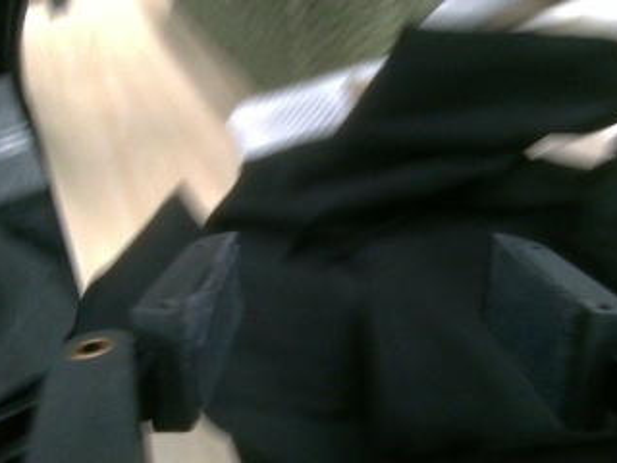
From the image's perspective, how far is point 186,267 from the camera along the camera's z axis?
8.5 cm

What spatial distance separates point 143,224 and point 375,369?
16.9 centimetres

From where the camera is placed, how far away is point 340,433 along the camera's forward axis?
0.642ft

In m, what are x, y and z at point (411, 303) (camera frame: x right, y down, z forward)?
(0.055, 0.039, 0.222)

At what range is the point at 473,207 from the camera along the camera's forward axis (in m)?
0.250

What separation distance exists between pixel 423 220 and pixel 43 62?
344 millimetres

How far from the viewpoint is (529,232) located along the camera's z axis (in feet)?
0.797

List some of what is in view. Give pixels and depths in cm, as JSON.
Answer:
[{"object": "black garment", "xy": [419, 193], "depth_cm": 24.3}]

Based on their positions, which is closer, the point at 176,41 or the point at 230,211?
the point at 230,211

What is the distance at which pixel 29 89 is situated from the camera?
0.347 metres

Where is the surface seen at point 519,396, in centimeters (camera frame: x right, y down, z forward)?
(9.7, 7.6, 18.8)

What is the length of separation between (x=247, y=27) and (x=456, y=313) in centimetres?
25.2

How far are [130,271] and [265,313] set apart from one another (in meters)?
0.087

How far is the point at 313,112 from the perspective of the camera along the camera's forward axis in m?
0.313

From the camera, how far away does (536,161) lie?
257 millimetres

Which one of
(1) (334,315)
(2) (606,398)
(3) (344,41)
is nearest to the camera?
(2) (606,398)

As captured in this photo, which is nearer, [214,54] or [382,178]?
[382,178]

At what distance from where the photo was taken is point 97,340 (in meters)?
0.068
